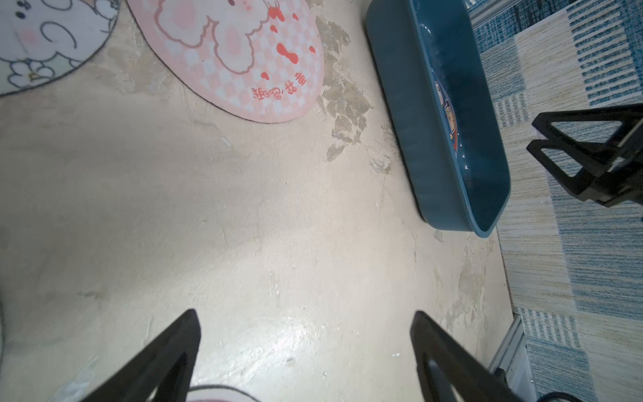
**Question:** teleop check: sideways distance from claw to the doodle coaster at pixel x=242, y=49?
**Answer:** 5.8 centimeters left

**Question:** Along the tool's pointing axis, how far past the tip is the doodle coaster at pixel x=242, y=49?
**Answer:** 15.9 centimeters

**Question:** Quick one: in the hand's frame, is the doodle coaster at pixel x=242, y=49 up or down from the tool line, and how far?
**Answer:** 10.5 centimeters up

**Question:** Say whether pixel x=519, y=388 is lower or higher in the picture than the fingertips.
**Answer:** lower

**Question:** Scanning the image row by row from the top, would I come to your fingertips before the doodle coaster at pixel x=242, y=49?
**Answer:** no

